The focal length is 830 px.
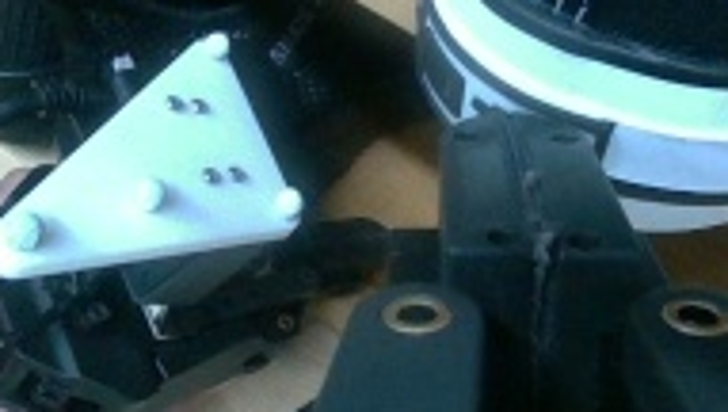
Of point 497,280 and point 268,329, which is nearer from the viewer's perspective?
point 497,280

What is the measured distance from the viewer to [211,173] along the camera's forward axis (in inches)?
7.29

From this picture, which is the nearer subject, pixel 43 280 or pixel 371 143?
pixel 43 280

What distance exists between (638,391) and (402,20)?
93mm

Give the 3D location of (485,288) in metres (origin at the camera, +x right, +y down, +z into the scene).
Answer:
(0.012, 0.008, 0.081)

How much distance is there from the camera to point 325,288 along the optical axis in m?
0.29

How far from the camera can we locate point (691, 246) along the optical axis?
0.32 meters

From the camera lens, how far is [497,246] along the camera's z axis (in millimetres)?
82

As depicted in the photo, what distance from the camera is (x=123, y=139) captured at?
0.586 feet

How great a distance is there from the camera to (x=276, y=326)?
0.819ft

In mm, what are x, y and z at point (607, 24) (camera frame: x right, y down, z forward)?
(34, -25, 112)

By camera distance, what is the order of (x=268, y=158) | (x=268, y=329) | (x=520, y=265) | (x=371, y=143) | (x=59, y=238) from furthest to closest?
(x=371, y=143), (x=268, y=329), (x=268, y=158), (x=59, y=238), (x=520, y=265)

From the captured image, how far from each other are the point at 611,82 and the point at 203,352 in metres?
0.15

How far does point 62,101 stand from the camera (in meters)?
0.20

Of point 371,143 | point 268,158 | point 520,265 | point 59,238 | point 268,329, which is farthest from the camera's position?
point 371,143

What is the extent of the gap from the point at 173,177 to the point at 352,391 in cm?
12.2

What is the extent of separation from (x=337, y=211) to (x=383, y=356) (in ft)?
0.87

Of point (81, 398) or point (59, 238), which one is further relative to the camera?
point (81, 398)

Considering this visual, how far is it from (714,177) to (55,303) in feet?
0.51

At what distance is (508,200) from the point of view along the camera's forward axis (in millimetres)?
89

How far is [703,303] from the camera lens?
7.4 cm

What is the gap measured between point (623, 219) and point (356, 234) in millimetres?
215

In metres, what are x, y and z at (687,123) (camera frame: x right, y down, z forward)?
(0.046, -0.011, 0.113)
